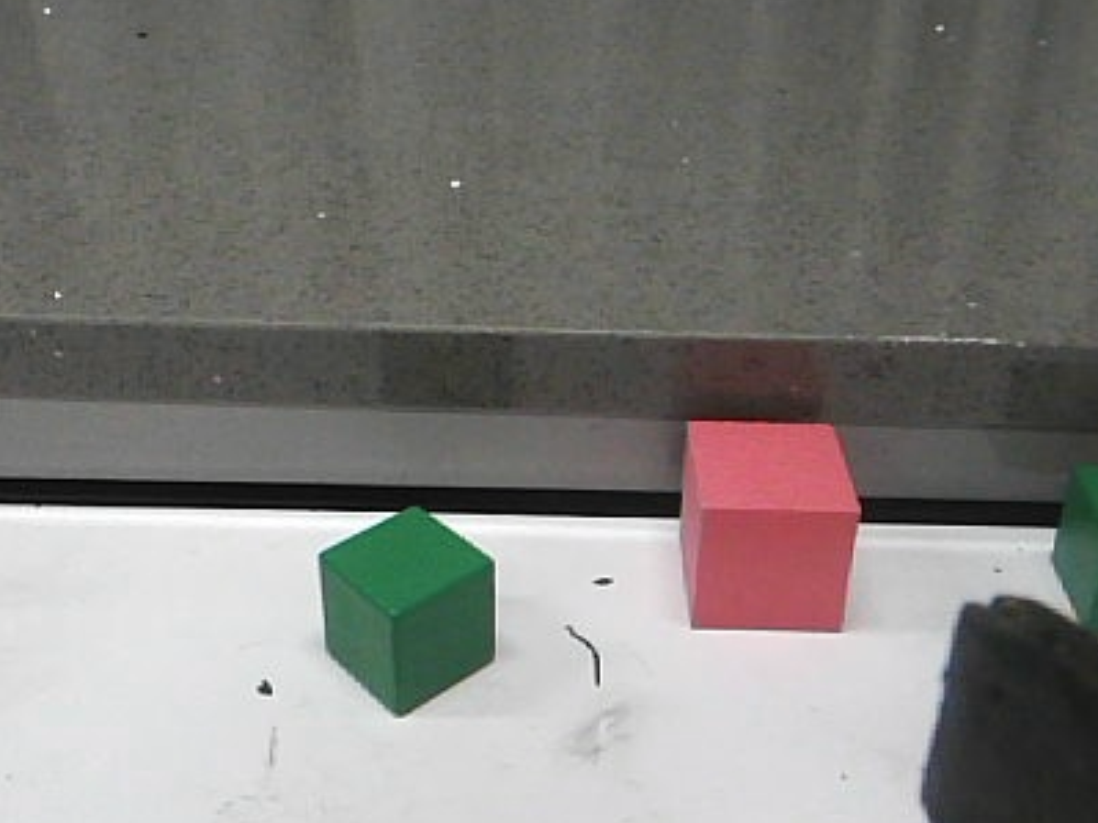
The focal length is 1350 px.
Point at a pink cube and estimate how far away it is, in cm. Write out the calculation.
Position in the image: (771, 507)
Edges: (766, 629), (774, 425)
Size in the image = sqrt((774 - 766)**2 + (629 - 425)**2) = 204 px
Physical size ~ 8.1 cm
Distance = focal length * physical size / size in the image = 1350 * 8.1 / 204 = 53.6 cm
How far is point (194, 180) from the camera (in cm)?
68.9
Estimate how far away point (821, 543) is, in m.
0.509
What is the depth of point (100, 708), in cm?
50.1
